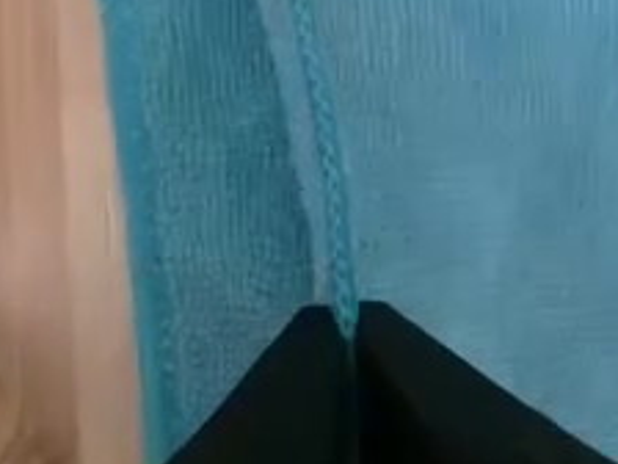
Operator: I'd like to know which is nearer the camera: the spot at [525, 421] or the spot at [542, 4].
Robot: Should be the spot at [525, 421].
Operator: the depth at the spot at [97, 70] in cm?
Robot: Close to 13.2 cm.
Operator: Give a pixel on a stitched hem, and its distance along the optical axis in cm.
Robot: [318, 222], 13.4 cm
